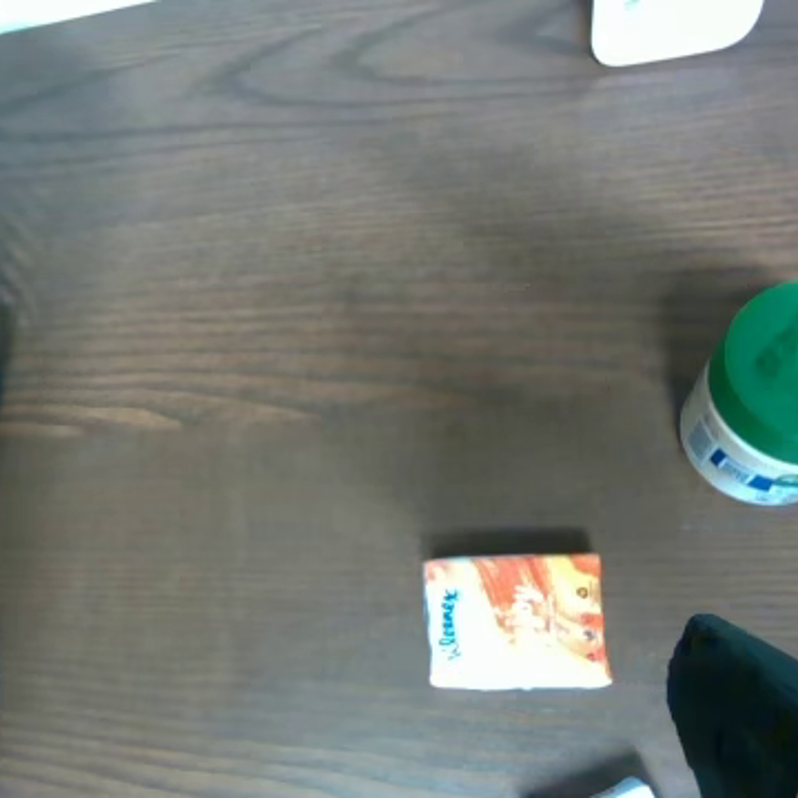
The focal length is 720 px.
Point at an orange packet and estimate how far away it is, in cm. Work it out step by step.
Position in the image: (510, 606)
Endpoints: (428, 624), (600, 620)
Size in pixels = √((600 − 428)² + (624 − 620)²) = 172 px
Real size ≈ 6.9 cm
Depth = focal length × real size / size in pixels = 720 × 6.9 / 172 = 28.9 cm
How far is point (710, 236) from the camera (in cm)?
36.9
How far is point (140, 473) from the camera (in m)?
0.390
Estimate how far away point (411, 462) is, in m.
0.359
